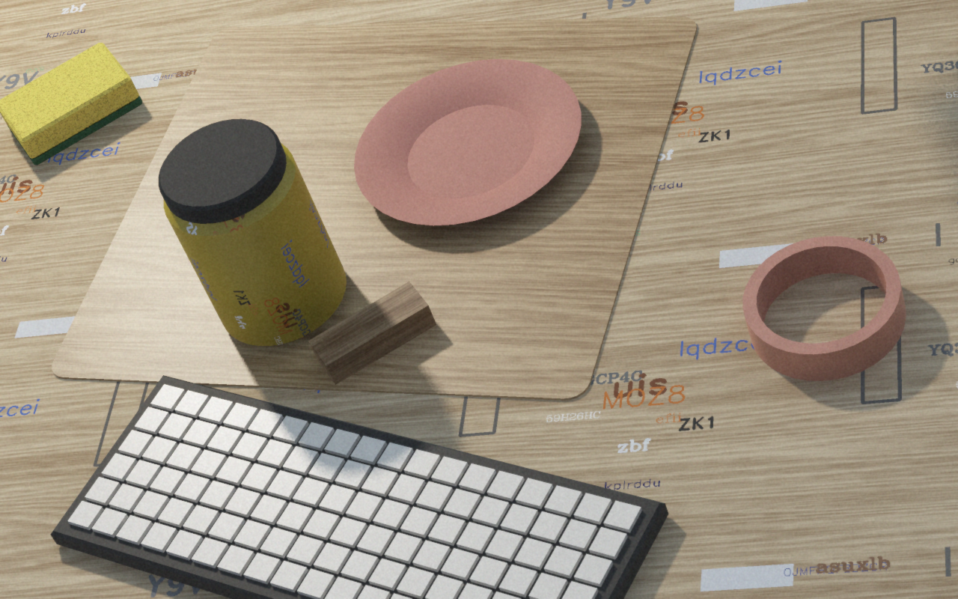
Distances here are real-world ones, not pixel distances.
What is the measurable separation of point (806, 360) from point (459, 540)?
224mm

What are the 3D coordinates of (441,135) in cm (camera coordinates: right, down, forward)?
(-2.5, -11.1, 152.6)

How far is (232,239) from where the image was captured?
1.361m

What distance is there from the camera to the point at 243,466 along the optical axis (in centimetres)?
135.3

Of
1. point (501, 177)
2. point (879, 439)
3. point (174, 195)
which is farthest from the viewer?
point (501, 177)

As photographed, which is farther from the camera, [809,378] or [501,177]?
[501,177]

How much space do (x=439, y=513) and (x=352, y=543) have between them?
5.3cm

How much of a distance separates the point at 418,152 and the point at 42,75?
1.046 ft

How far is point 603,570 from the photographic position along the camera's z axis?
1.230 m

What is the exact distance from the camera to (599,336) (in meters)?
1.369

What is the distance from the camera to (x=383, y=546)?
1.283 m

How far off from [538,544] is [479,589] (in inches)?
1.65

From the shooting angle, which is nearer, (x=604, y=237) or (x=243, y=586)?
(x=243, y=586)

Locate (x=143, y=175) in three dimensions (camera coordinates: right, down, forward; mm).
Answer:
(-237, -88, 1591)

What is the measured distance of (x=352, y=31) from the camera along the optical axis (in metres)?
1.636

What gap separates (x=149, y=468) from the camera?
1.373 m

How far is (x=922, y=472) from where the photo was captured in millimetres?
1238

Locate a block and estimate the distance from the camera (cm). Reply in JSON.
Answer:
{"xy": [372, 332], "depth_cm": 139.6}
